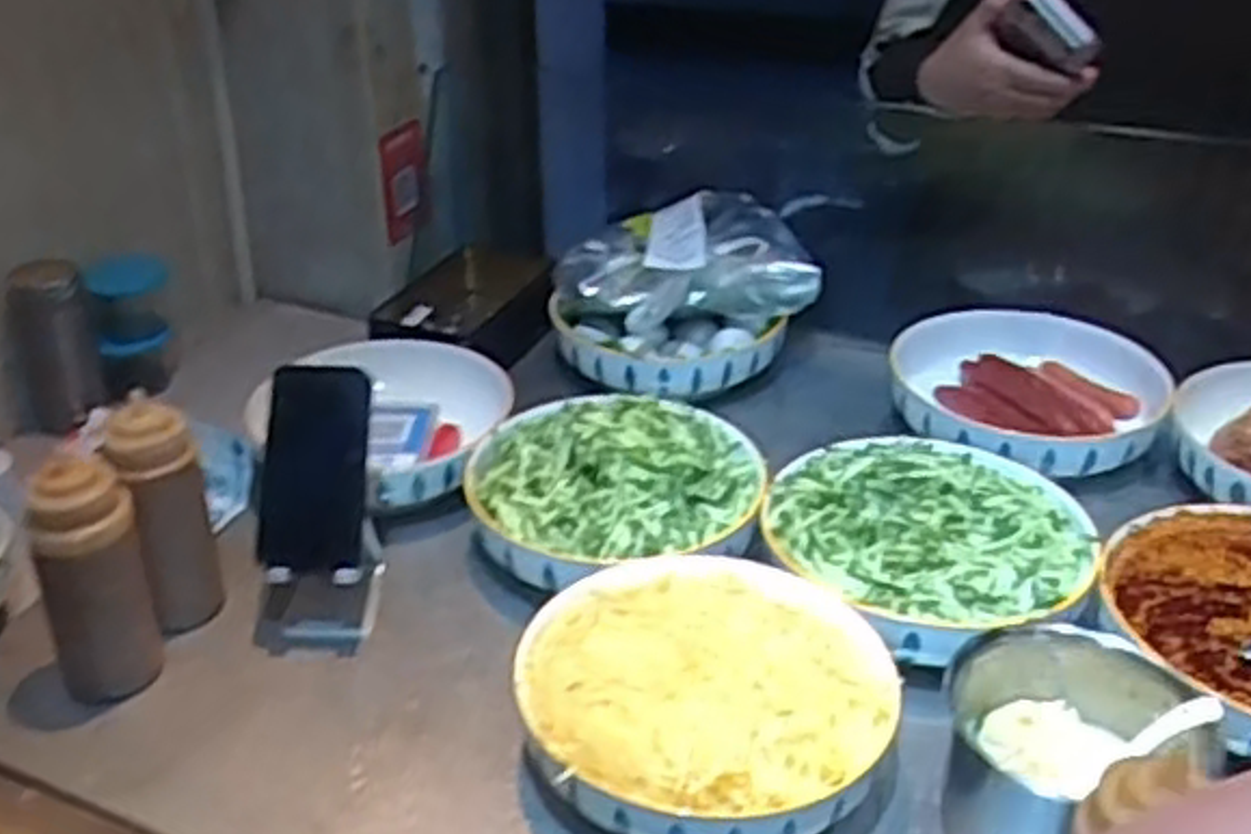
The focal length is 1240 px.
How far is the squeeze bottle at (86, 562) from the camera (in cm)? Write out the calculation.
Edge pixels: (62, 450), (118, 703)
Real span ≈ 17.4 cm
Span in pixels = √((118 − 62)² + (703 − 450)²) = 259 px
Depth = focal length × real span / span in pixels = 1240 × 17.4 / 259 = 83.3 cm
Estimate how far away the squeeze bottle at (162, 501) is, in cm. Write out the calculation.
Edge pixels: (131, 396), (208, 622)
Real span ≈ 17.0 cm
Span in pixels = √((208 − 131)² + (622 − 396)²) = 239 px
Depth = focal length × real span / span in pixels = 1240 × 17.0 / 239 = 88.2 cm
